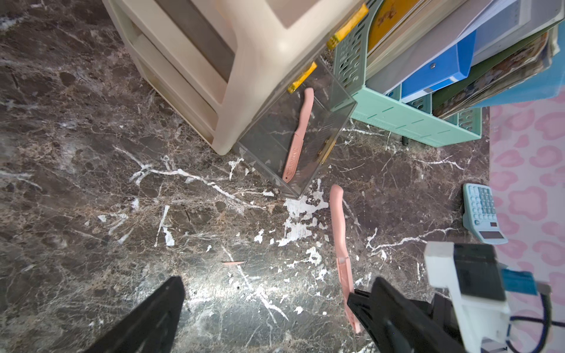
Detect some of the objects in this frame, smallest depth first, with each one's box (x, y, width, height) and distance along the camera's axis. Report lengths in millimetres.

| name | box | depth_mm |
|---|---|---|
| blue box | [401, 31, 75, 72] | 279 |
| mint green plastic basket | [334, 0, 148, 147] | 384 |
| light blue calculator | [463, 184, 45, 61] | 516 |

